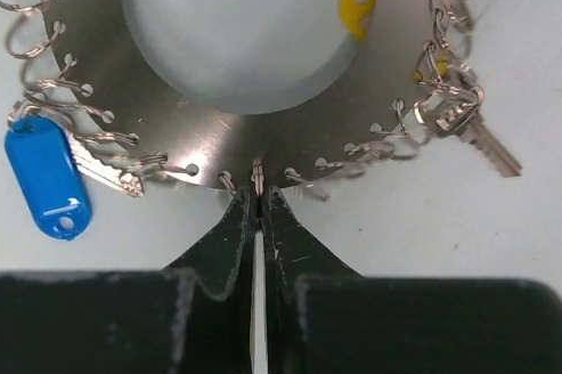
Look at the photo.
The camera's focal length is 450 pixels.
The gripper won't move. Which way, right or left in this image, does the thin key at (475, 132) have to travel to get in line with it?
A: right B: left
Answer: B: left
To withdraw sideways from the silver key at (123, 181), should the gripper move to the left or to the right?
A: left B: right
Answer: B: right
